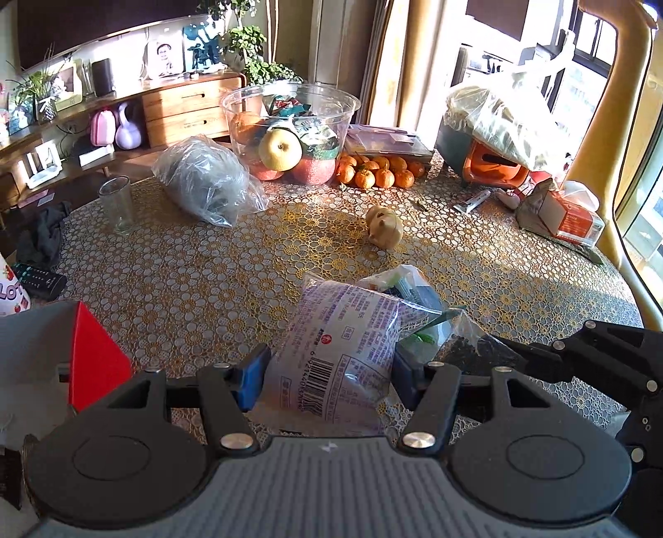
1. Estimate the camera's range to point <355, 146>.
22.4 in
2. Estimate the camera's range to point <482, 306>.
14.9 in
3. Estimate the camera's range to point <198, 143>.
18.1 in
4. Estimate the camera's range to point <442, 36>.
45.3 in
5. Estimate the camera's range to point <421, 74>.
52.5 in
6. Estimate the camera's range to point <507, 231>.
20.0 in
